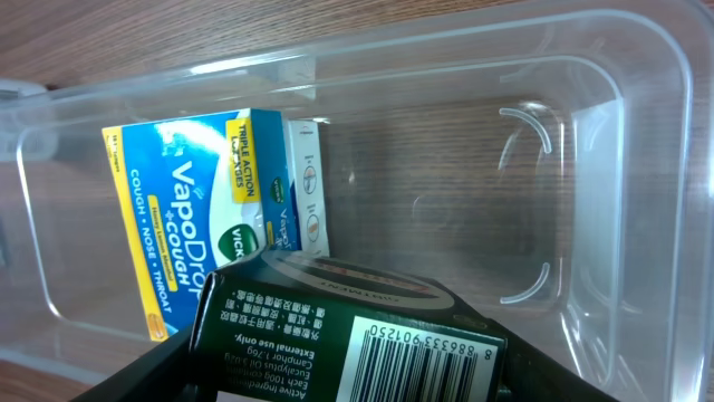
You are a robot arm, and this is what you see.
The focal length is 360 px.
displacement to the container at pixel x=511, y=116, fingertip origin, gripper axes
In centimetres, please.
right: 7.8, up: 3.4, forward: 10.9
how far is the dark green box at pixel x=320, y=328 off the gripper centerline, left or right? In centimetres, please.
left: 0.7
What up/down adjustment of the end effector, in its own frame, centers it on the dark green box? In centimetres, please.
up: 1.5
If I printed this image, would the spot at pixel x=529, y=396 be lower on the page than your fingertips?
yes
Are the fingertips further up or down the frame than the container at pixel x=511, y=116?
down
